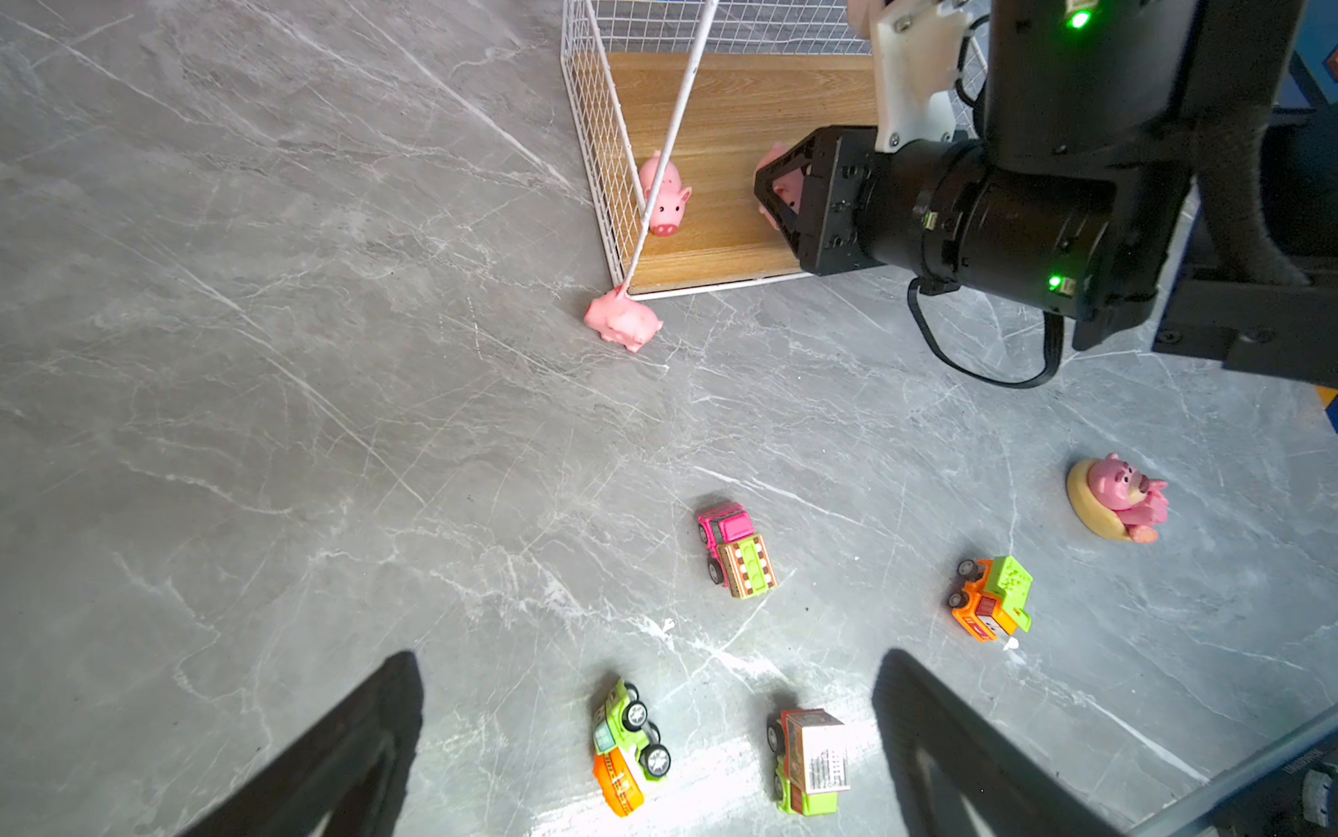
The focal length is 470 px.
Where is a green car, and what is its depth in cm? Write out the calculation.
Location: (624, 730)
Opposite edges: (596, 752), (652, 722)
Size in pixels = sqrt((652 - 596)**2 + (752 - 722)**2) = 64 px
True size ~ 3.1 cm
Depth = focal length * true size / size in pixels = 470 * 3.1 / 64 = 22.8 cm
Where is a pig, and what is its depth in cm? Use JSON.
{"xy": [1122, 486], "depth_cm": 34.3}
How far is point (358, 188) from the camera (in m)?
0.307
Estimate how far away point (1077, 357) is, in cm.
41.2
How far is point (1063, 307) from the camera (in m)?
0.185
